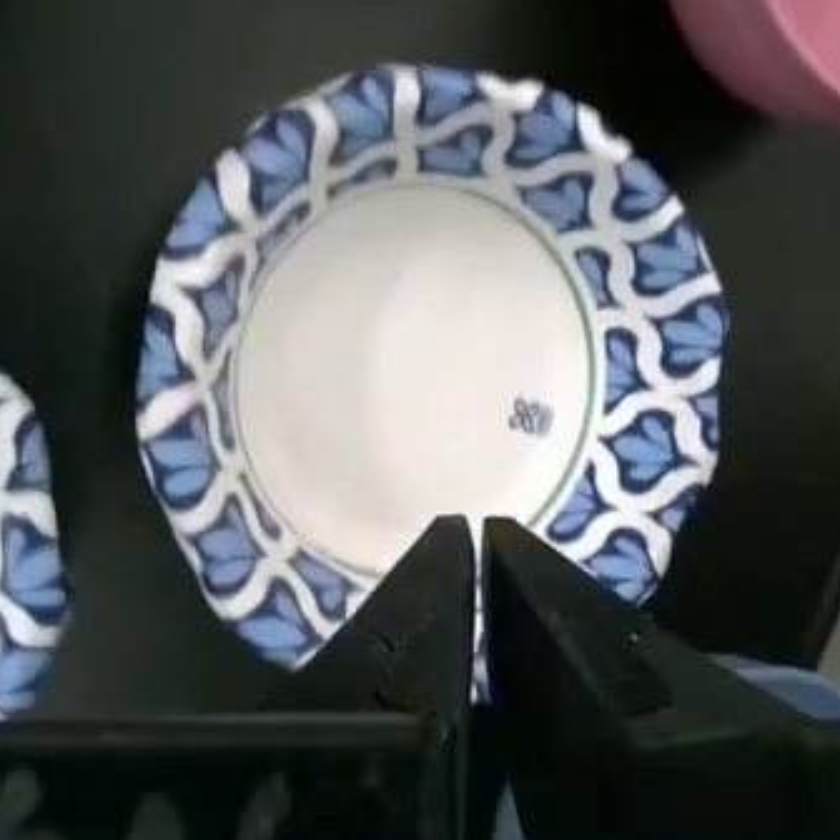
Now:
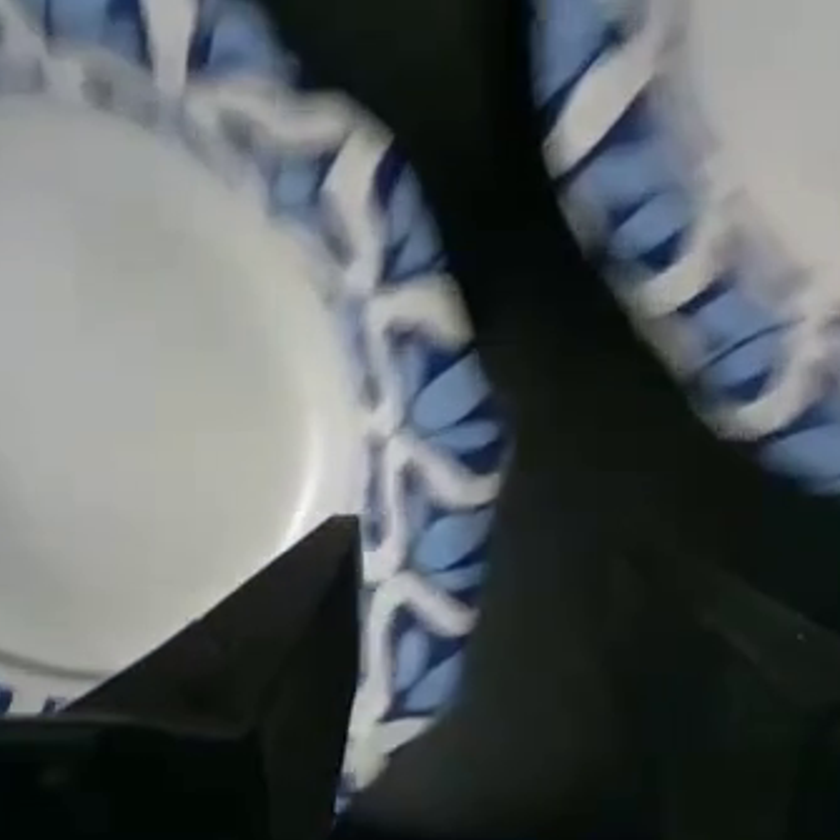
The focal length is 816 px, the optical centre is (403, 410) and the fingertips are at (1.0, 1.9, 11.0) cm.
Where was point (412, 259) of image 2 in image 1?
[31, 476]
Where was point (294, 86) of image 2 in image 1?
out of view
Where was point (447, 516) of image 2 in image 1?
[14, 655]
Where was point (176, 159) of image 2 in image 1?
out of view
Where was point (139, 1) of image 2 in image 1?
out of view
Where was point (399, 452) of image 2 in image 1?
out of view
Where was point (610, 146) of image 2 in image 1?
[169, 436]
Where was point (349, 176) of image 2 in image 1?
out of view
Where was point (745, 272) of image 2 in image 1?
[237, 520]
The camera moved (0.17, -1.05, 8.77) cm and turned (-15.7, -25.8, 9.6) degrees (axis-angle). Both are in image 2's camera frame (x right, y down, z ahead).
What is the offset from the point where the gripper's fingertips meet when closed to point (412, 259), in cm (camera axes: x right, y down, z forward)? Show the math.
Same point in image 1: (31, 476)
Lens distortion: small, but the shift is too small to rely on once the turn is undone
Depth by eye ≈ 12.1 cm
Right of the camera = (x − centre x) × depth / focal length = (412 − 403) × 12.1 / 816 = 0.1 cm
Down from the camera = (y − centre y) × depth / focal length = (259 − 410) × 12.1 / 816 = -2.2 cm
Offset = (right, down, depth) − fingertips = (0.1, -2.2, 12.1) − (1.0, 1.9, 11.0) = (-0.9, -4.1, 1.1) cm
Between the fingers? no
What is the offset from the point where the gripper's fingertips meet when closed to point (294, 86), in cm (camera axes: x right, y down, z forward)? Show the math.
Same point in image 1: out of view, so can't triangulate
Depth by eye ≈ 11.4 cm
Right of the camera = (x − centre x) × depth / focal length = (294 − 403) × 11.4 / 816 = -1.5 cm
Down from the camera = (y − centre y) × depth / focal length = (86 − 410) × 11.4 / 816 = -4.5 cm
Offset = (right, down, depth) − fingertips = (-1.5, -4.5, 11.4) − (1.0, 1.9, 11.0) = (-2.5, -6.4, 0.4) cm
Between the fingers? no
